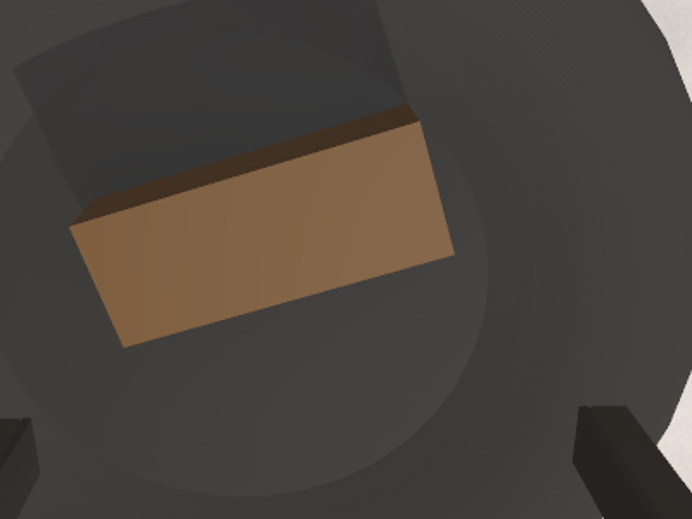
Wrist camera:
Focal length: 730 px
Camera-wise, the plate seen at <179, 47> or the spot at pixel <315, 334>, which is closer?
the plate seen at <179, 47>
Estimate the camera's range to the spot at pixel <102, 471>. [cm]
around 21.0 centimetres
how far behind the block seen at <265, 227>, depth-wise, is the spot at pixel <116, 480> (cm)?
around 4.8 centimetres
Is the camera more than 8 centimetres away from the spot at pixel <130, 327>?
yes
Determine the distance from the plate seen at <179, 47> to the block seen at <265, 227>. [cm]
around 4.7 centimetres
